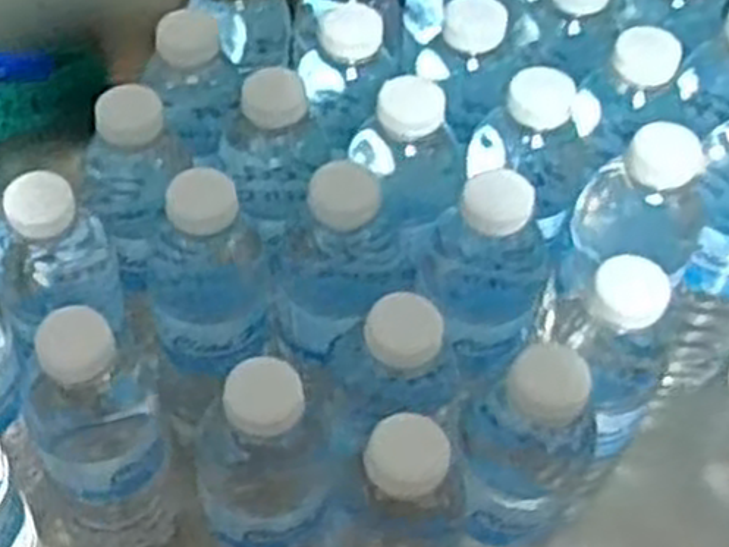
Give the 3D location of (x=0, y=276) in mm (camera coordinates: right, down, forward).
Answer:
(-175, 1, 541)

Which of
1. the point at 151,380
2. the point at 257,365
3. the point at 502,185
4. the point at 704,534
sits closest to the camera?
the point at 257,365

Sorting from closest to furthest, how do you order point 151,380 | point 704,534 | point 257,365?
1. point 257,365
2. point 151,380
3. point 704,534

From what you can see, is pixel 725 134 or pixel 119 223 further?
pixel 725 134

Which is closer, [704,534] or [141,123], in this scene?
[141,123]

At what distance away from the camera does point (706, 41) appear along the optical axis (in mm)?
645

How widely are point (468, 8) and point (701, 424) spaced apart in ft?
0.95

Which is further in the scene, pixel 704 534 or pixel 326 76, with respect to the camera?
pixel 704 534

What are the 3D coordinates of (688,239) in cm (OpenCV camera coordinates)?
(15.1, -1.5, 56.3)

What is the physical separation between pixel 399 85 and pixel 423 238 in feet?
0.24

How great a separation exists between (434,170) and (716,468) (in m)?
0.27

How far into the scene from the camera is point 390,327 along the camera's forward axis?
0.48 metres

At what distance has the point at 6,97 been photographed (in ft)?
2.50

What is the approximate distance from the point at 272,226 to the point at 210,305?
0.05 meters

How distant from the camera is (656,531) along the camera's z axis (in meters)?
0.67

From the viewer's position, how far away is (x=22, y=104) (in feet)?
2.51

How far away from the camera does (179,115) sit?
0.59 metres

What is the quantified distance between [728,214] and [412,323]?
229mm

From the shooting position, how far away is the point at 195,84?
1.943ft

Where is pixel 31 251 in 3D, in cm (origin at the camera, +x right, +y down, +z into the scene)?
(-16.1, -1.1, 54.6)

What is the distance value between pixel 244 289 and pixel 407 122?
110 millimetres

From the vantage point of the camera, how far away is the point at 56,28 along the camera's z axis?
2.604ft

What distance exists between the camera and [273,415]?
1.481ft
